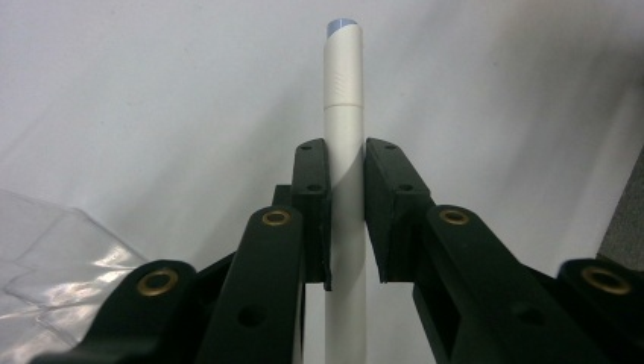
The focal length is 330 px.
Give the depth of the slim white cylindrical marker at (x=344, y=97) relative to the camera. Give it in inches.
3.8
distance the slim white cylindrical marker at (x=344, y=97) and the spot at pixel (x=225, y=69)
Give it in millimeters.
111
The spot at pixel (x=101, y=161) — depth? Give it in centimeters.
16.6
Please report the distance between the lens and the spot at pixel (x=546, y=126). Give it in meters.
0.182
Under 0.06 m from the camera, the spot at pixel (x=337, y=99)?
No
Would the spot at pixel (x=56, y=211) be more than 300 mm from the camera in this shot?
No
